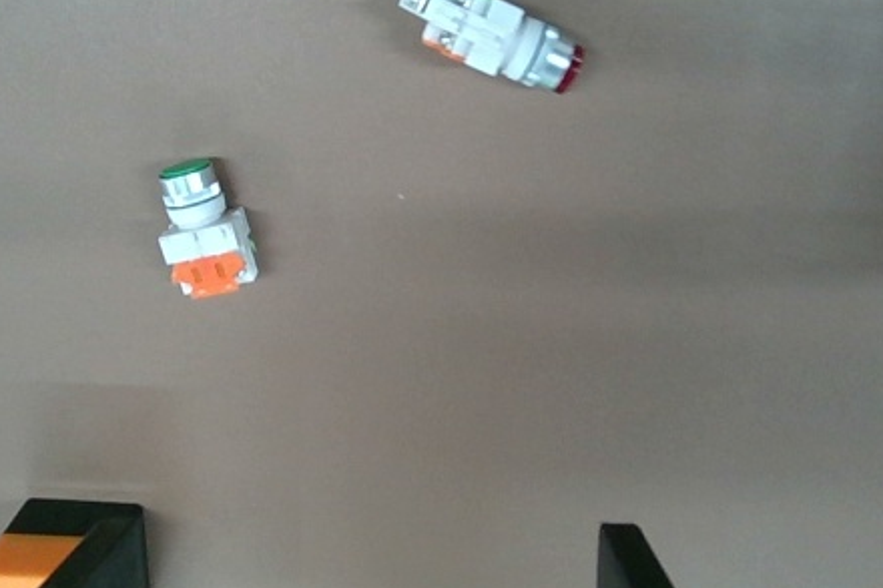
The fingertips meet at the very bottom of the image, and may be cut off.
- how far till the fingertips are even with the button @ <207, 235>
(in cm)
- About 21.1 centimeters
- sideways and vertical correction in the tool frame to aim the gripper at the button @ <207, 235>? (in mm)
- 90 millimeters to the left, 61 millimeters up
